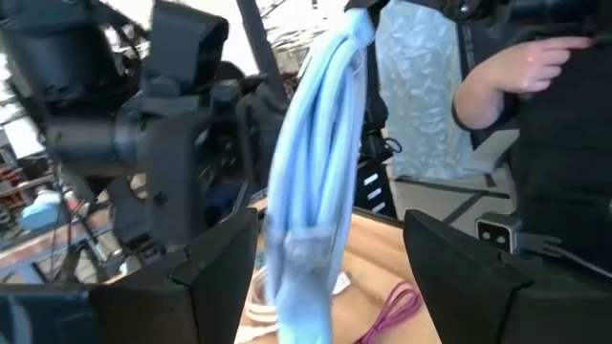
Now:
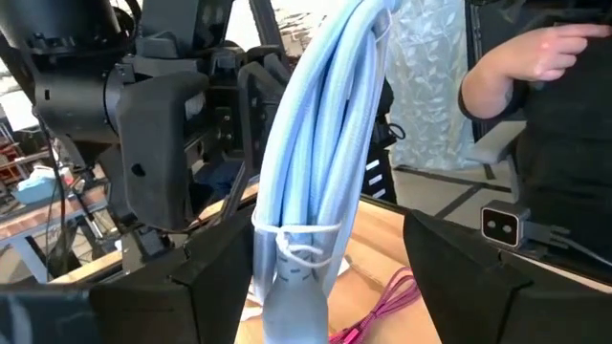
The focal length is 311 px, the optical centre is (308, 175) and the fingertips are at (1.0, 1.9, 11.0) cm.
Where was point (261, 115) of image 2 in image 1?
[258, 141]
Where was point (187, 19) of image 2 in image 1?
[188, 62]
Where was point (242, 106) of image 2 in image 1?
[242, 135]
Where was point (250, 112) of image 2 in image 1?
[248, 139]
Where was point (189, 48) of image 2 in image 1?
[191, 87]
